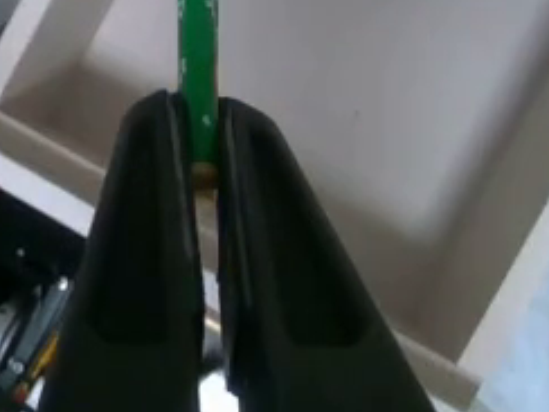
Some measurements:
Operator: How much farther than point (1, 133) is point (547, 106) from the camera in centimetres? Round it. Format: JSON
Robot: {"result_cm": 13}
